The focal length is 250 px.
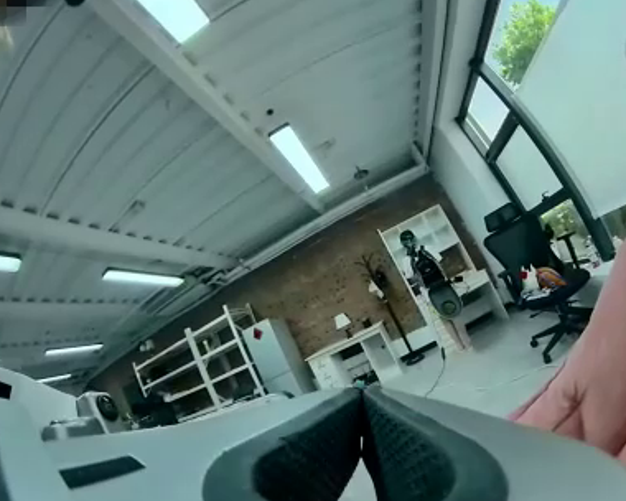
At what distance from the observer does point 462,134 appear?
282.3 centimetres

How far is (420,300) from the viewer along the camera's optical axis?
358.9 cm

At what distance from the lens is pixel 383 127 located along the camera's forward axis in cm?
314.7

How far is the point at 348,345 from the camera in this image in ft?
11.80

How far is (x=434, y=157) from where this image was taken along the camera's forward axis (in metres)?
3.64

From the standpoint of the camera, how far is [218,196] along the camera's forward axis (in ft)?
10.56

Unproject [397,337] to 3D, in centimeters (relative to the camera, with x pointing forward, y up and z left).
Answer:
(377.3, -142.8, -136.4)

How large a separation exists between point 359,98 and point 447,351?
11.436 ft

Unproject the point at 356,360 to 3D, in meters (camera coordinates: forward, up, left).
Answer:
(3.799, -1.793, -0.674)

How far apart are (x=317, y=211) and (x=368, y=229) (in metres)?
1.01

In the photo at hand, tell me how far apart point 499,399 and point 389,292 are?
2.65 metres

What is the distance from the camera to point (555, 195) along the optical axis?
1.72 meters

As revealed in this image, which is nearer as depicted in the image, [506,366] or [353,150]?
[506,366]

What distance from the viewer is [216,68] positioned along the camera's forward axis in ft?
5.70

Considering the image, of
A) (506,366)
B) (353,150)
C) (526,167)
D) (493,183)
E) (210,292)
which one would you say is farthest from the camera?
(210,292)

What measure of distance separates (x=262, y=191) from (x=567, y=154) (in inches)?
139.45

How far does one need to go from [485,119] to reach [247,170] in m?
2.98

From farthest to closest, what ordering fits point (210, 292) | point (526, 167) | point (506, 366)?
point (210, 292) > point (526, 167) > point (506, 366)

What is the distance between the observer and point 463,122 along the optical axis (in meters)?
2.80

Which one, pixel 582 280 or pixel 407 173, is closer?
pixel 582 280

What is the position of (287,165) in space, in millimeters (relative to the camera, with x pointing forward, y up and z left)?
(3029, 1038, 328)

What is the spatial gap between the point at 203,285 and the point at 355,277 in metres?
2.90

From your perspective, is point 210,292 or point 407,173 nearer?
point 407,173
